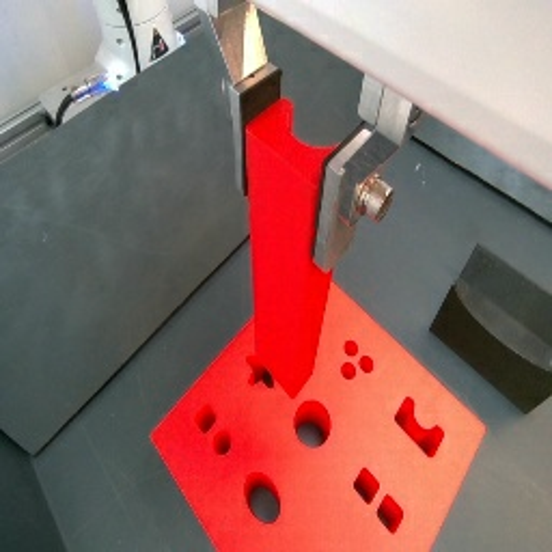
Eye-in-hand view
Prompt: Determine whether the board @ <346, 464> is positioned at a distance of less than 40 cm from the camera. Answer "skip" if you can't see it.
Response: Yes.

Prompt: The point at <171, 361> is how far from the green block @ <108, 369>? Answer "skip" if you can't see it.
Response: skip

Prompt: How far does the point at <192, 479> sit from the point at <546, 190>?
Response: The segment joining the point at <546, 190> and the point at <192, 479> has a length of 53.8 cm.

